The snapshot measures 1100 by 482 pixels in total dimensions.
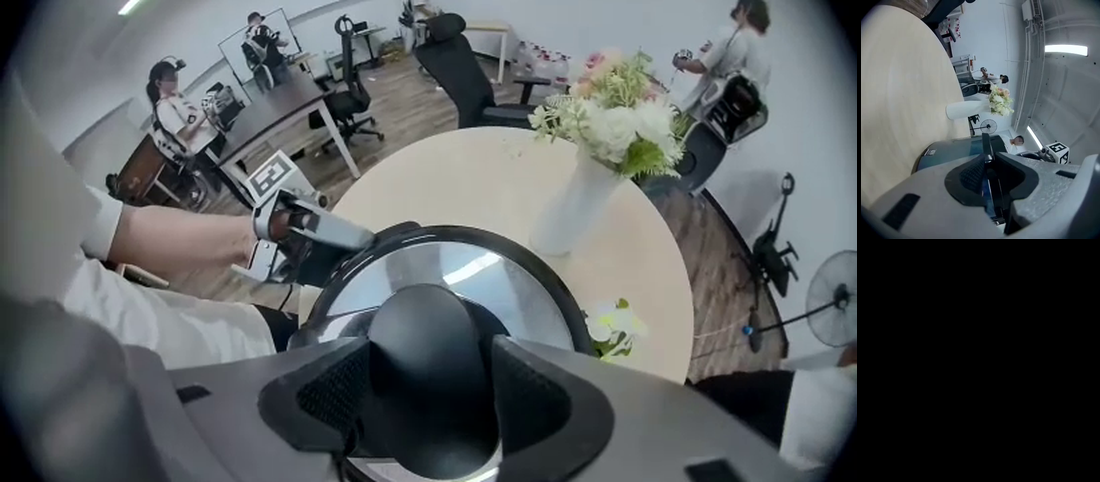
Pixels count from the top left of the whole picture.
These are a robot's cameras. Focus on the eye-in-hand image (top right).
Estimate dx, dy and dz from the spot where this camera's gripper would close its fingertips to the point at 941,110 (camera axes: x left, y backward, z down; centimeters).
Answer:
(20.7, -20.6, -9.5)

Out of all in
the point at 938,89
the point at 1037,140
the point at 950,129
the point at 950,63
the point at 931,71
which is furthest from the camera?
the point at 1037,140

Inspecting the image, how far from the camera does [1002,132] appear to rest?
4518mm

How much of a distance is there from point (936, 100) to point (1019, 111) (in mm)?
3796

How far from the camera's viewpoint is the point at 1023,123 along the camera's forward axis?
4.33 m

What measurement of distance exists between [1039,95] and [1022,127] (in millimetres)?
2512

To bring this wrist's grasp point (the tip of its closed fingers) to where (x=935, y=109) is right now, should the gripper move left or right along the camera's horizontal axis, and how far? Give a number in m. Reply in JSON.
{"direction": "left", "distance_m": 0.209}

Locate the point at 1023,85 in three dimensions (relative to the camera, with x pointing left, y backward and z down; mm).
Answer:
(-1801, -2525, -1491)

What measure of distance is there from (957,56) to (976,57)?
0.70 m

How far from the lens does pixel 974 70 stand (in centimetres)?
250.3

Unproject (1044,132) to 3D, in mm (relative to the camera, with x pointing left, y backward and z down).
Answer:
(-3091, -2609, 619)

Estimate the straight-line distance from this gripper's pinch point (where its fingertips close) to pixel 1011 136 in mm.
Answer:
4608

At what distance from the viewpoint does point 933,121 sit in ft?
0.81

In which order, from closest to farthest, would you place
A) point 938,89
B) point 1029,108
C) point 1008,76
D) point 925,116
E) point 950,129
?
1. point 925,116
2. point 938,89
3. point 950,129
4. point 1008,76
5. point 1029,108

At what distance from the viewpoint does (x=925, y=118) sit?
0.678ft

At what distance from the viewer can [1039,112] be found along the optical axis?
9.685 feet

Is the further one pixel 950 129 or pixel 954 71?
pixel 954 71

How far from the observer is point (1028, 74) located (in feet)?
6.79

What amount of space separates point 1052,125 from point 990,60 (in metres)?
3.87

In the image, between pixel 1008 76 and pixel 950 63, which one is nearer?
pixel 950 63

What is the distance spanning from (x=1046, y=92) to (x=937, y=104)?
3.89 meters

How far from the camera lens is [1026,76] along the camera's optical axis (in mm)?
2179

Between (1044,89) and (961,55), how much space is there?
3797mm

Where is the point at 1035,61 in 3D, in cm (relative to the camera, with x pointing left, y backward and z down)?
(-233.0, -198.8, -257.5)

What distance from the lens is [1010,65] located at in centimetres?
238.1

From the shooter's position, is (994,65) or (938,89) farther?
(994,65)

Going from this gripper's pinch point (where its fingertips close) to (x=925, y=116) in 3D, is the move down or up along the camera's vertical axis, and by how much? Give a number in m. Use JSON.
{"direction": "up", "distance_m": 0.064}
